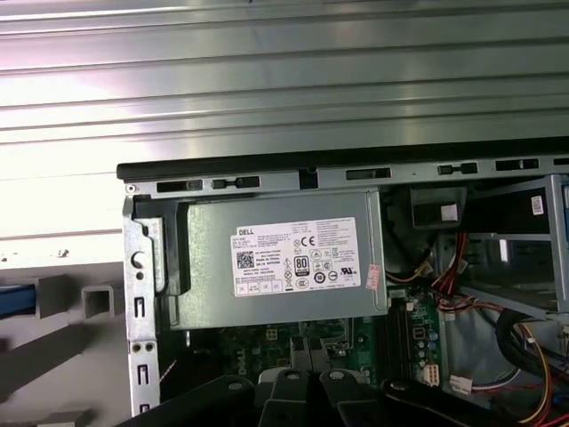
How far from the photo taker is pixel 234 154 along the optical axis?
376mm

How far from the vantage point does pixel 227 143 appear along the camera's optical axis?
1.237 feet

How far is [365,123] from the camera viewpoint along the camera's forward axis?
0.379m

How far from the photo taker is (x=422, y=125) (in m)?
0.379

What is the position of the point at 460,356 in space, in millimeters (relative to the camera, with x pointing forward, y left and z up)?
(369, -188, -144)

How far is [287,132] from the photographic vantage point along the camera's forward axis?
378 mm

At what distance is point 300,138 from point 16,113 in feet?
1.013

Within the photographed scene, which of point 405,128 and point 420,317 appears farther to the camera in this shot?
point 405,128

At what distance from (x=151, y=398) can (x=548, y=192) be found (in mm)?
269

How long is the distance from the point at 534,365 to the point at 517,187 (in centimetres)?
17.7

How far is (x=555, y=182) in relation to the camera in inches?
8.44

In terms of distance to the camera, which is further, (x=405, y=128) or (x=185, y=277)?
(x=405, y=128)

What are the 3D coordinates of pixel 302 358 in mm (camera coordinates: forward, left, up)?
(145, -8, -57)

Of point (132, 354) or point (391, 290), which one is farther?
point (391, 290)

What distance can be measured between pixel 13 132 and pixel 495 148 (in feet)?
1.490

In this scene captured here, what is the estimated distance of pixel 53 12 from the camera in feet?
1.255

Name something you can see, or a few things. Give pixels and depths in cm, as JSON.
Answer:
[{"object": "blue strip", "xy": [17, 299], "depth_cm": 30.5}]

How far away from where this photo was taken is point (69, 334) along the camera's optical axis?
0.343 metres
